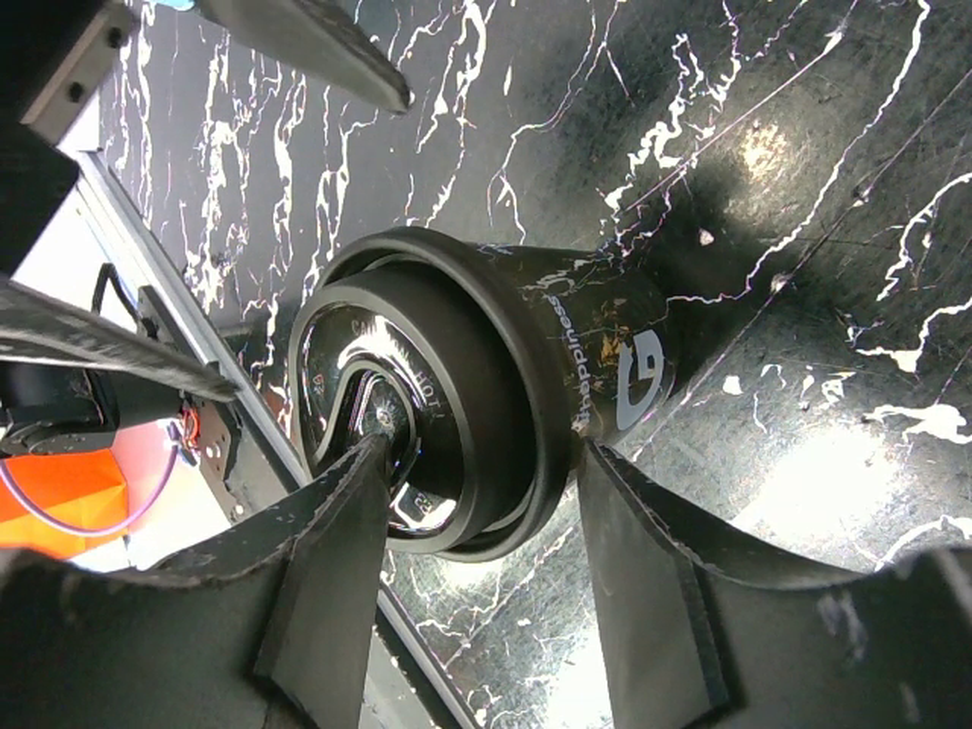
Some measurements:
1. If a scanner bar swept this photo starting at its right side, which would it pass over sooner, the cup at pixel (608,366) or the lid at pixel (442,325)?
the cup
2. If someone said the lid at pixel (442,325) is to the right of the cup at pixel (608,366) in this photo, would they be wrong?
yes
